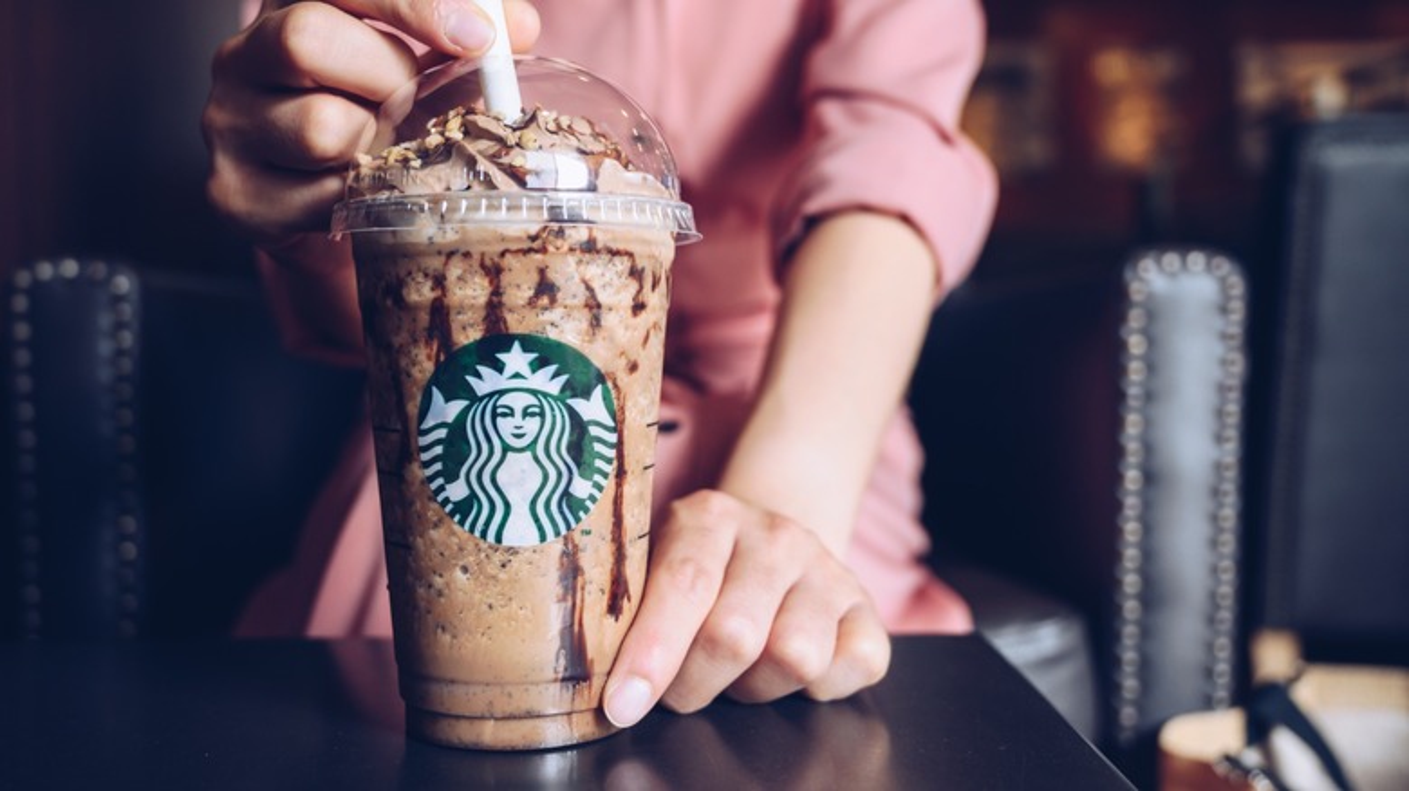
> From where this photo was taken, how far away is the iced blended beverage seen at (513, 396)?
49.7 centimeters
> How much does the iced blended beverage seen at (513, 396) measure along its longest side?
19.1 centimeters
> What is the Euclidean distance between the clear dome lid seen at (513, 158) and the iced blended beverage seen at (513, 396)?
6.5 centimeters
